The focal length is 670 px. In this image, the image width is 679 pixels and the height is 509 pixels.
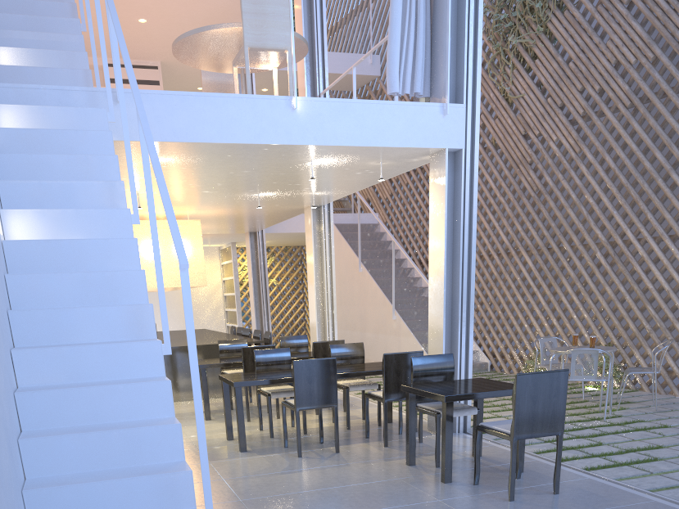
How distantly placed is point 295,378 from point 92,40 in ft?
5.05

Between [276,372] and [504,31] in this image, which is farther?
[504,31]

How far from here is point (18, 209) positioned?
2139 mm

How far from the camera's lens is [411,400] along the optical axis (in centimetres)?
263

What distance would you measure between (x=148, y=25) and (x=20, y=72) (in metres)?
2.89

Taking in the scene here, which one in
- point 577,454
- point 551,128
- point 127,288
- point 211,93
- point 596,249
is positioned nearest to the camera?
point 127,288

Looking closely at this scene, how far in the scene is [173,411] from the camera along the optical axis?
1.70m

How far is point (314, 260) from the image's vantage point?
499 centimetres

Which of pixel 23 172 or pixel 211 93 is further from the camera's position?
pixel 211 93

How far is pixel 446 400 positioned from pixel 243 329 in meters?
3.85

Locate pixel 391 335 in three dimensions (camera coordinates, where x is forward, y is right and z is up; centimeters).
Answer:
(606, 45, -67)

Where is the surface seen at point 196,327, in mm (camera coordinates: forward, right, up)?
(8405, -1711, -825)

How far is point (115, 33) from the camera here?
90.1 inches

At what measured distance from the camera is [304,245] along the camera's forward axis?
890cm

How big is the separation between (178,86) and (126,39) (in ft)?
4.16

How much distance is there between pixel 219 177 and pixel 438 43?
115 centimetres

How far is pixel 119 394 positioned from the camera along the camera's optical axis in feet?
5.43

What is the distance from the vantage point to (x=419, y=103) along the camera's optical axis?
3.23 m

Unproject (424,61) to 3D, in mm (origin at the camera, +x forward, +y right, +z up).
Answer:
(3367, 354, 738)

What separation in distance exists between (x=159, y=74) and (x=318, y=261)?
2.57m

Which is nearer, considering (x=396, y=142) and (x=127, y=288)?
(x=127, y=288)

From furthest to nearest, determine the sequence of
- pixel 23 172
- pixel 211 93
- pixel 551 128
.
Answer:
1. pixel 551 128
2. pixel 211 93
3. pixel 23 172

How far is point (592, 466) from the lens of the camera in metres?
2.52
